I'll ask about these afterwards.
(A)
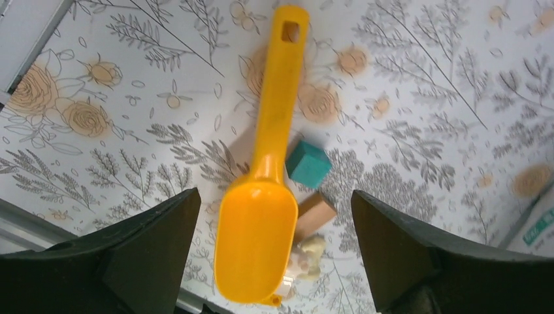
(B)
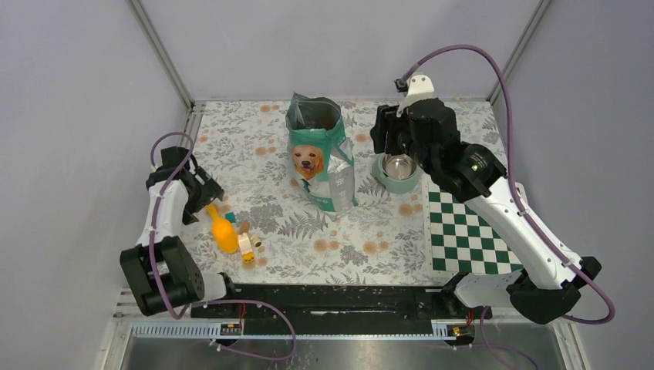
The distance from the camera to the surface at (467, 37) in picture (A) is 8.1 inches.
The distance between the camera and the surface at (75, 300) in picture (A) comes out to 2.4 inches.
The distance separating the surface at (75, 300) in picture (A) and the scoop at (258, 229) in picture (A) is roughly 6.0 inches.
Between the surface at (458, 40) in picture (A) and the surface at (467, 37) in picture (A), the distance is 0.3 inches.
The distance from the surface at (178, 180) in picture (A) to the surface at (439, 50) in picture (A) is 9.0 inches.
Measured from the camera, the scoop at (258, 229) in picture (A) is 8.3 inches away.
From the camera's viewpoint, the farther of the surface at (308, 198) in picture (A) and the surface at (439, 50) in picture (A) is the surface at (308, 198) in picture (A).
